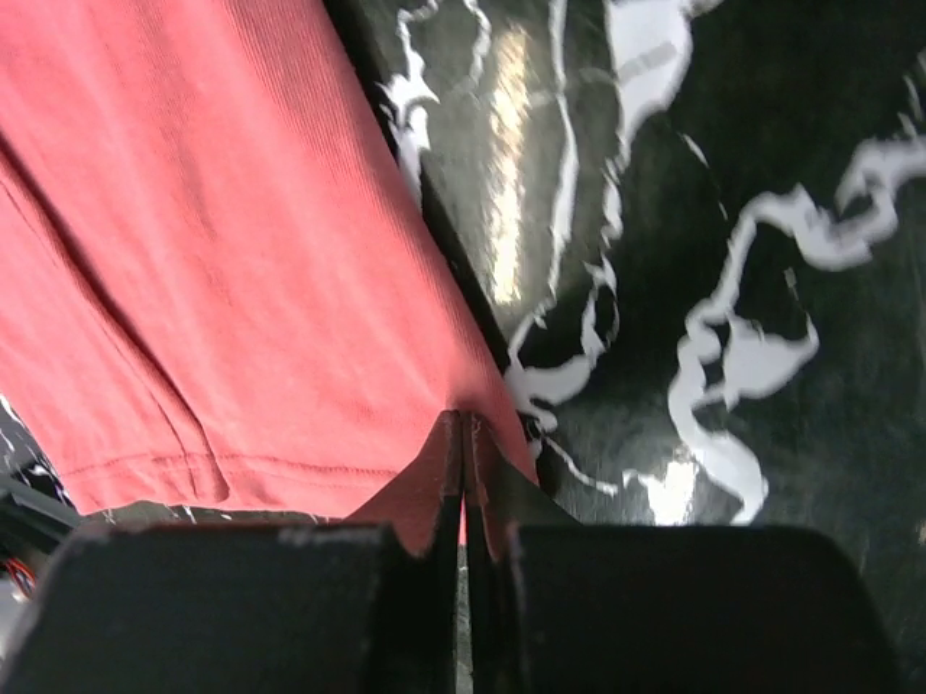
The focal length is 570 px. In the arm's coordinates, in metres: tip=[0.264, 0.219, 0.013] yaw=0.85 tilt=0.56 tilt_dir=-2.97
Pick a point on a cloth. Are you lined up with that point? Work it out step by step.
Cloth: at (239, 328)
Going straight down, the gripper lands at: (466, 421)
Gap right in the picture ≈ -0.073 m
Gap up in the picture ≈ 0.014 m
Picture right, in the arm's axes = (cos(yaw), sin(yaw)) = (cos(0.85), sin(0.85)) = (0.660, 0.751)
Picture up, in the arm's axes = (-sin(yaw), cos(yaw)) = (-0.751, 0.660)
Move = gap right × picture right + gap up × picture up = -0.073 × (0.660, 0.751) + 0.014 × (-0.751, 0.660) = (-0.059, -0.046) m
New position = tip + move = (0.264, 0.219) + (-0.059, -0.046) = (0.205, 0.173) m
Distance to move = √((-0.059)² + (-0.046)²) = 0.075 m
Lined up (within 0.02 m)? 0.075 ≥ 0.02, so no
